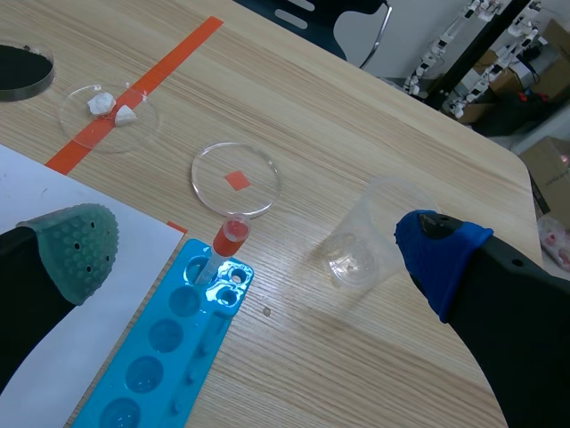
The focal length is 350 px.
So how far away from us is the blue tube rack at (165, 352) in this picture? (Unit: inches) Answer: 7.7
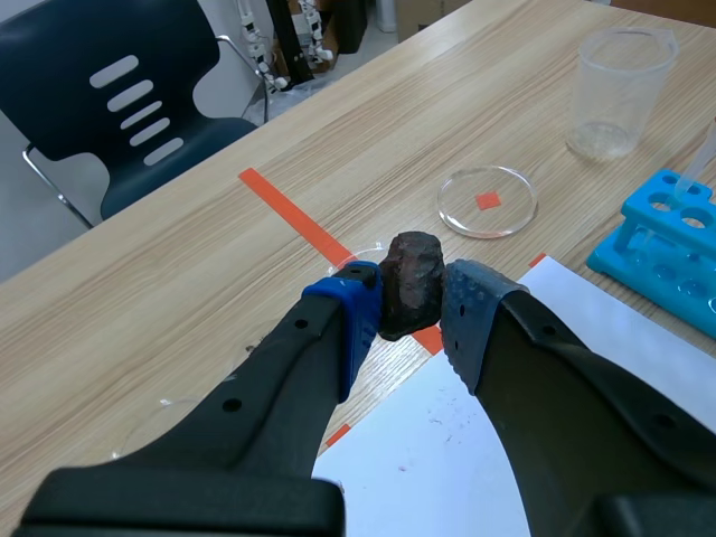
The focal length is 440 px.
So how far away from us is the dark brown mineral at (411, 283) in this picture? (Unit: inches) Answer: 5.9
